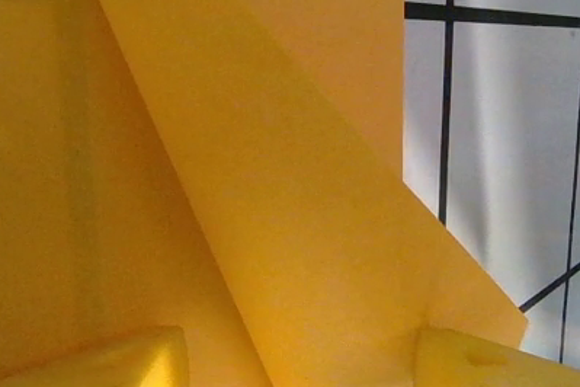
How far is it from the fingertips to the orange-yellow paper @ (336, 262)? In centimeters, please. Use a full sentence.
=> Distance from the claw tips to the orange-yellow paper @ (336, 262) is estimated at 1.7 cm.
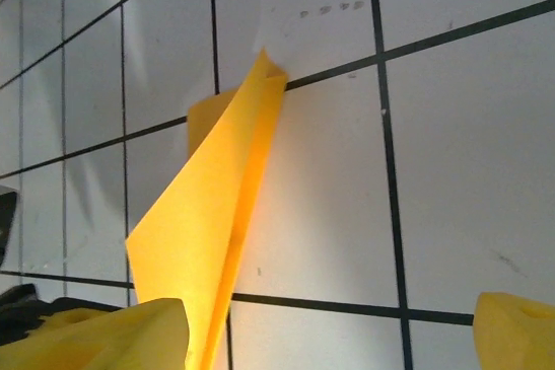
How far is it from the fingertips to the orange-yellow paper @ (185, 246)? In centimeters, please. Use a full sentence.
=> Distance from the claw tips to the orange-yellow paper @ (185, 246) is estimated at 9.2 cm.
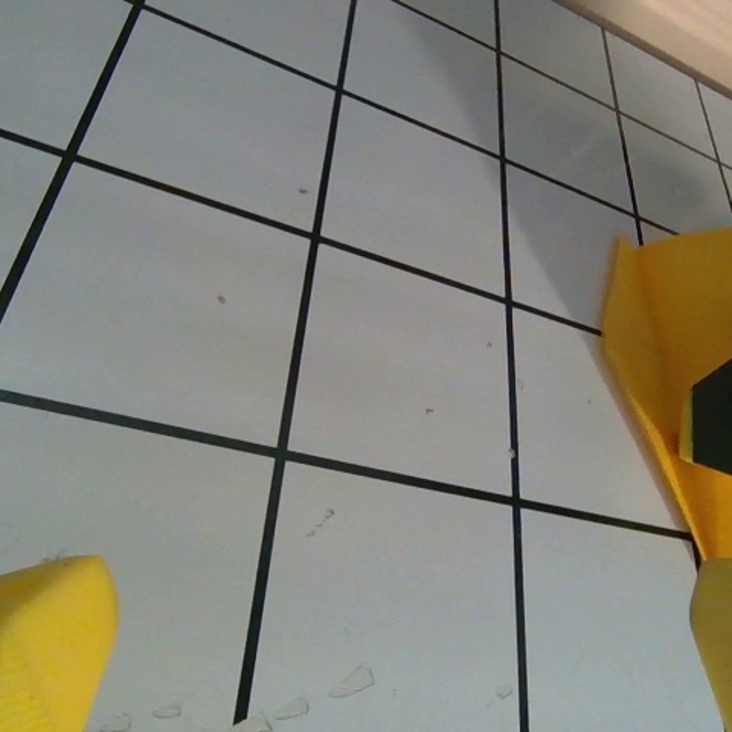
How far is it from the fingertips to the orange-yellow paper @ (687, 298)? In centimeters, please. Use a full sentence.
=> Distance from the claw tips to the orange-yellow paper @ (687, 298) is estimated at 28.6 cm.
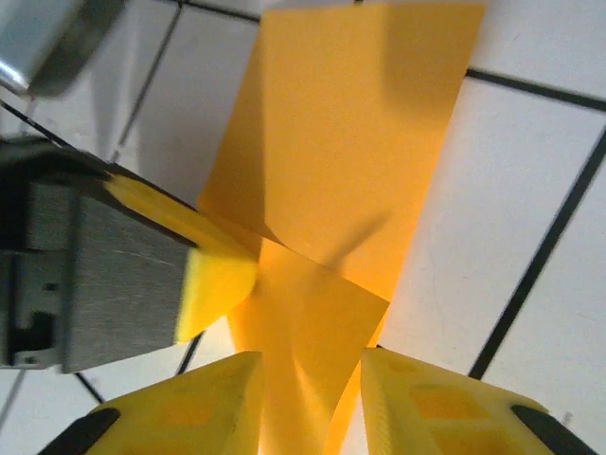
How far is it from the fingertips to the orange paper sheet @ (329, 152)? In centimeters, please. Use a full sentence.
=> Distance from the claw tips to the orange paper sheet @ (329, 152) is estimated at 8.6 cm.
